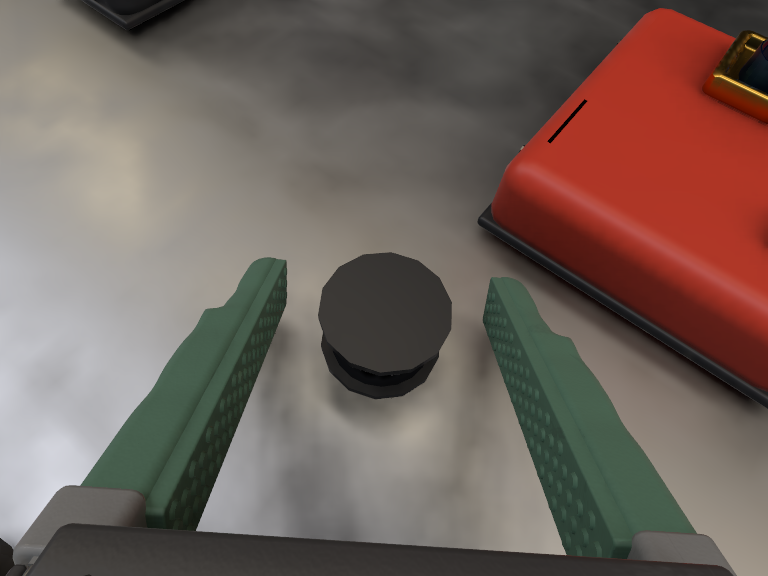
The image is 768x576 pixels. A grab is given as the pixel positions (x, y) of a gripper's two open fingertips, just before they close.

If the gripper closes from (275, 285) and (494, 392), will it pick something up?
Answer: Yes

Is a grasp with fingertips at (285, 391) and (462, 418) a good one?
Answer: No

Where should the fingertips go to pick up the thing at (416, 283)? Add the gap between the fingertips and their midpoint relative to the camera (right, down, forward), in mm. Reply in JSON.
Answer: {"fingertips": [[289, 320], [474, 349]], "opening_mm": 64, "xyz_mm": [-1, 16, 172]}

